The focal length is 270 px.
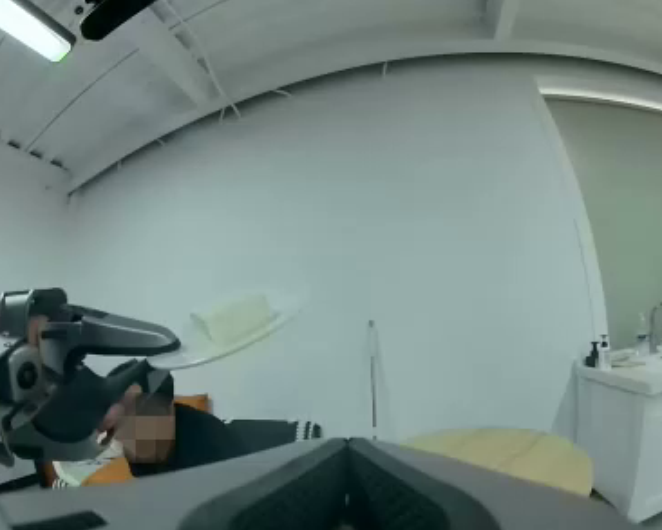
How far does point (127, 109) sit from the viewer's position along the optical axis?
1.762 meters

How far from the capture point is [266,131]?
5.760 feet

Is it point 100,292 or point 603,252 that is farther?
point 100,292

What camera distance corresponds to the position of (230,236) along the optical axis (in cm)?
165.2

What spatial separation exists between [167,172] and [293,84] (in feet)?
3.684

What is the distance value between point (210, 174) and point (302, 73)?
0.873 metres

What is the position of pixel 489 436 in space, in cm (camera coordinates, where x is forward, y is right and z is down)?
(66.8, 49.3, 52.5)

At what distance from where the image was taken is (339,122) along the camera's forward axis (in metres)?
1.621

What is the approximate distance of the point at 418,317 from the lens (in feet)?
4.139

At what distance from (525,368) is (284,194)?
1583 millimetres

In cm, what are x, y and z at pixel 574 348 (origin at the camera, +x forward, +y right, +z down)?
(100.9, 118.7, 36.7)

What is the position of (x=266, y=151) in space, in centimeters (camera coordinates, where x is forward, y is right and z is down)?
(171.7, -40.8, -72.7)

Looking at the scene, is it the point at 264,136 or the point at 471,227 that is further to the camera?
the point at 264,136

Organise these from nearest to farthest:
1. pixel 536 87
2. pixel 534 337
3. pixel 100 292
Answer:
1. pixel 534 337
2. pixel 536 87
3. pixel 100 292

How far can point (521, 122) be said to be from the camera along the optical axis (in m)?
1.321

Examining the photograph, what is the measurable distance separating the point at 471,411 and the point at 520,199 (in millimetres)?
1103

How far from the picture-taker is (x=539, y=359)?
41.38 inches

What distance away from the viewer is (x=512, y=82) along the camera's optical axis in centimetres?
138.6

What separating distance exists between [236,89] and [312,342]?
1662mm

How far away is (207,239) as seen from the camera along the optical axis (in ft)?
5.578

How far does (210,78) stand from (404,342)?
206.3cm

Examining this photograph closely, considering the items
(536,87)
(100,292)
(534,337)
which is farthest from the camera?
(100,292)

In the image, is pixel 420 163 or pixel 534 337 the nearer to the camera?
pixel 534 337
